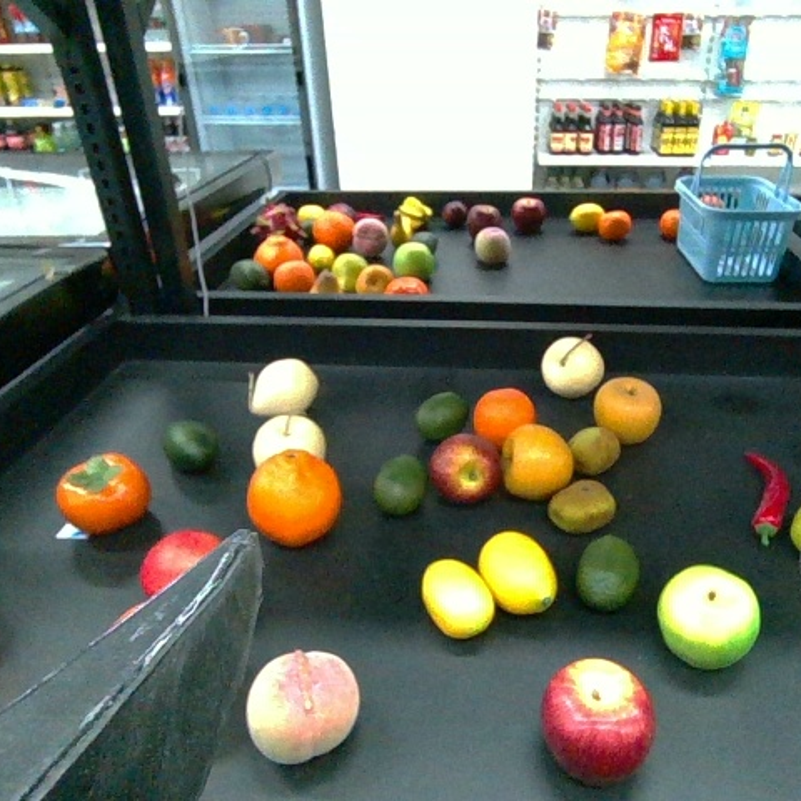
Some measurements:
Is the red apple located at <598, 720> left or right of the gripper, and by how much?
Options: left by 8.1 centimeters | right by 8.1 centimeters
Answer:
right by 8.1 centimeters
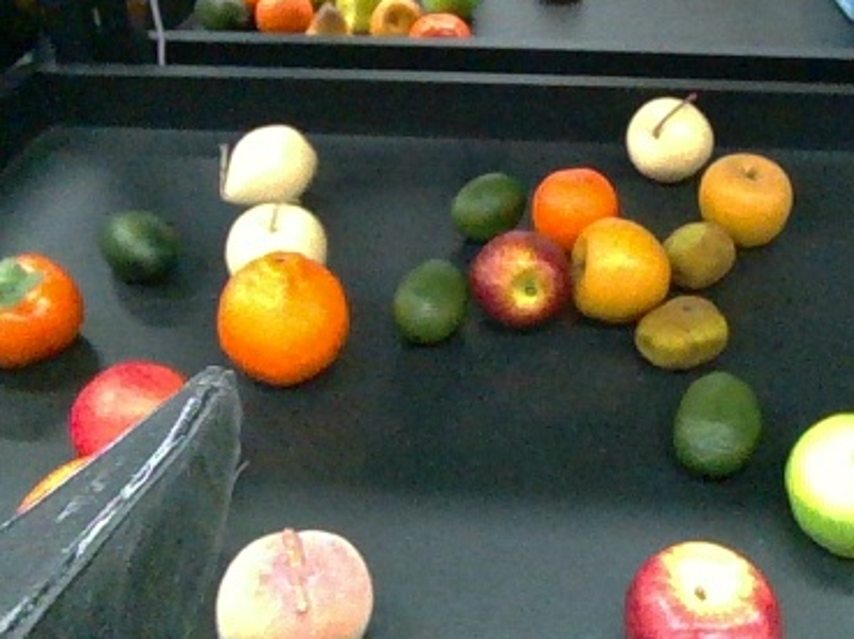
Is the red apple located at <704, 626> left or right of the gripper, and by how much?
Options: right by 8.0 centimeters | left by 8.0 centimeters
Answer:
right by 8.0 centimeters
